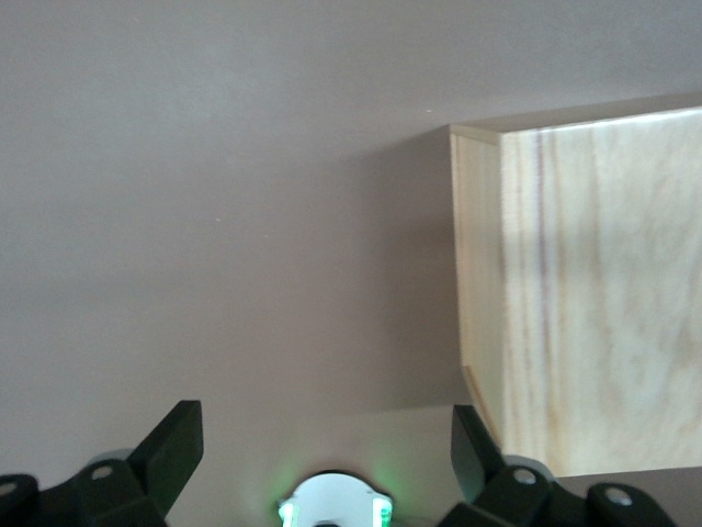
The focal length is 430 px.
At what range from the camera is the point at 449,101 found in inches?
19.96

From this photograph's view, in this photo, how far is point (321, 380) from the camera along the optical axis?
644mm

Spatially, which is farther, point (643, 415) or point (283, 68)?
point (283, 68)

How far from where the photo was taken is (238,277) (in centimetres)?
59.1

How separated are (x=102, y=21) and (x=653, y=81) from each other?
2.114 ft

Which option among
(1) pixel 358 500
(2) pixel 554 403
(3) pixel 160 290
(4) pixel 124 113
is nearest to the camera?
(2) pixel 554 403

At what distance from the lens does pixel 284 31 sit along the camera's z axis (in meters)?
0.486

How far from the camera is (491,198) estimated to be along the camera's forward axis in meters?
0.363

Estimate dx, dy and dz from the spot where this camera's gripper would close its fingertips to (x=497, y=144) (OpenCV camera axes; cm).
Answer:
(12.1, -15.8, 16.3)

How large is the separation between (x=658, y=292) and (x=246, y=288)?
0.474m

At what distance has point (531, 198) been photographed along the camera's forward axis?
328 mm

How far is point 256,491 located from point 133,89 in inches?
25.33

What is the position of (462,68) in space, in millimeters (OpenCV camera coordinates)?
(126, -233, 495)

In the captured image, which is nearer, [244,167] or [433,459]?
[244,167]

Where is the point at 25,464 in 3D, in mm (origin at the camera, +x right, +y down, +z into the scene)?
(-557, 334, 717)

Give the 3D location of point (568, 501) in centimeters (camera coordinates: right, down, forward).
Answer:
(5.3, 5.7, 10.3)

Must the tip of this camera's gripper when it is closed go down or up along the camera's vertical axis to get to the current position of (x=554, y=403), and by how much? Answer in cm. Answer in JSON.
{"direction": "down", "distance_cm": 6.4}

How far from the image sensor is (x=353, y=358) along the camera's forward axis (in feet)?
2.067

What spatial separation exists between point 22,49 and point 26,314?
35.8 cm

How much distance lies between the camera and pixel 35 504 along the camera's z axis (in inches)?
3.84

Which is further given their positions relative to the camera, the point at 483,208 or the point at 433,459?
the point at 433,459

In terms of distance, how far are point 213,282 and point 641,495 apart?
564 millimetres

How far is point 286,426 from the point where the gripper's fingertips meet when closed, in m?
0.554

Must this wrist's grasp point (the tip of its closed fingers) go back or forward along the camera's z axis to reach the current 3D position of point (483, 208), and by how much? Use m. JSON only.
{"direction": "forward", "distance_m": 0.238}

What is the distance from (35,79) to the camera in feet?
1.672

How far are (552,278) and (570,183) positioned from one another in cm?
7.8

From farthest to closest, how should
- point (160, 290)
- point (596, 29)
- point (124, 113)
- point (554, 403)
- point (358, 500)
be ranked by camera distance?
point (358, 500), point (160, 290), point (124, 113), point (596, 29), point (554, 403)
